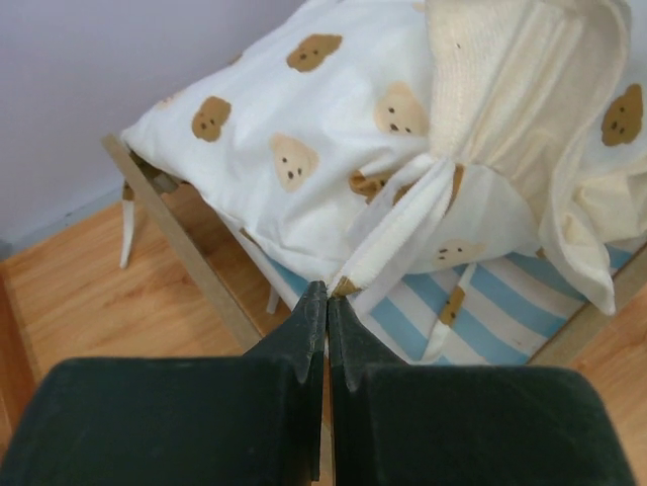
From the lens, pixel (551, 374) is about 0.034 m away.
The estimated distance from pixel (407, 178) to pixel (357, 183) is 0.047 m.
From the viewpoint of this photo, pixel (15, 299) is 0.438 m away.
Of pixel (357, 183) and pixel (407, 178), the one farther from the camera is pixel (357, 183).
